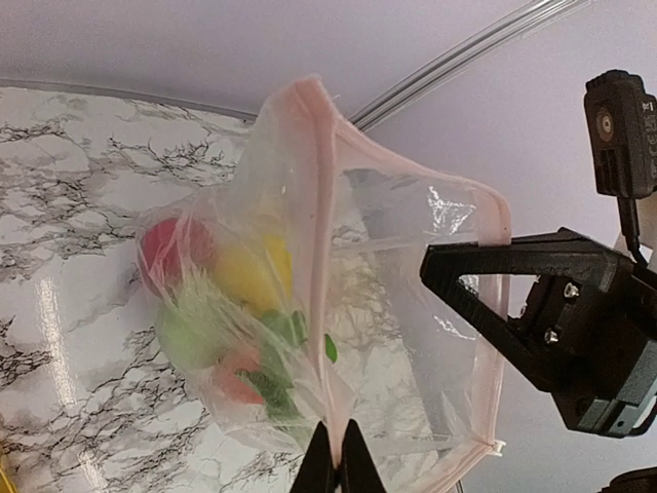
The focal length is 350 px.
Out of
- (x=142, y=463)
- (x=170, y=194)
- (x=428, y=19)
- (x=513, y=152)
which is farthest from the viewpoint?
(x=513, y=152)

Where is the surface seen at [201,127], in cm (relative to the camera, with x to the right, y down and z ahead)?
(-19.8, -18.6, 46.7)

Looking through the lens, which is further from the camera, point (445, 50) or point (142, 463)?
point (445, 50)

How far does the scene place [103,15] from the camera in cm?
27.1

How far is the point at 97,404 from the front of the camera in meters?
0.25

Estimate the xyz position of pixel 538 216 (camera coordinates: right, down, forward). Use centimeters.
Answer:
(34.1, -6.2, 51.2)

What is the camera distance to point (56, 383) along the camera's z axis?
23.2 cm

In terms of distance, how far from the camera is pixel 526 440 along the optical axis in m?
0.54

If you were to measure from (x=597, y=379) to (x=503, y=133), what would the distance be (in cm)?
54.3

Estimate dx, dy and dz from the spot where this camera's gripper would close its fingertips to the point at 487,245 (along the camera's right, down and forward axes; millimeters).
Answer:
(64, -56, 45)

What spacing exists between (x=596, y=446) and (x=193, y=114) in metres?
0.90

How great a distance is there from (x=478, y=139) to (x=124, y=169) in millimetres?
565

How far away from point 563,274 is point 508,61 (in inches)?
22.75

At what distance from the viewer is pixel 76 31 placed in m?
0.27

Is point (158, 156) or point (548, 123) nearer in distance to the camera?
point (158, 156)

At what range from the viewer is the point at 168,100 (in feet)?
1.44

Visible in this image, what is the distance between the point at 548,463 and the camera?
0.50 metres

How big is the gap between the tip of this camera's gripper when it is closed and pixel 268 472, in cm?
34.4

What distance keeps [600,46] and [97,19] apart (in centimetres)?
74.2

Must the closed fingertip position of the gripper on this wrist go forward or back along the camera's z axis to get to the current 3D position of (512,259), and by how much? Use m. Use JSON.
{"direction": "forward", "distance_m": 0.035}

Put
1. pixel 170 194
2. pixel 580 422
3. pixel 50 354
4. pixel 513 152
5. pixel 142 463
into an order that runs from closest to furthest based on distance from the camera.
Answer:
pixel 580 422 < pixel 50 354 < pixel 142 463 < pixel 170 194 < pixel 513 152

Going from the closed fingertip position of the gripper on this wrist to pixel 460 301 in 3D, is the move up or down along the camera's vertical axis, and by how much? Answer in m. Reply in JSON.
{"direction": "up", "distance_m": 0.032}

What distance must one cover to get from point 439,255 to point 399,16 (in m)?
0.48

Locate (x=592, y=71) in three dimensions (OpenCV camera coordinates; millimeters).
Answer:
(435, -307, 416)

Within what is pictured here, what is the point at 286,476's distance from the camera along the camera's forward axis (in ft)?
1.21

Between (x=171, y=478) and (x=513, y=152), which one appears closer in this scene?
(x=171, y=478)

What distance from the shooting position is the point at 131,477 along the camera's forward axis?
0.809 ft
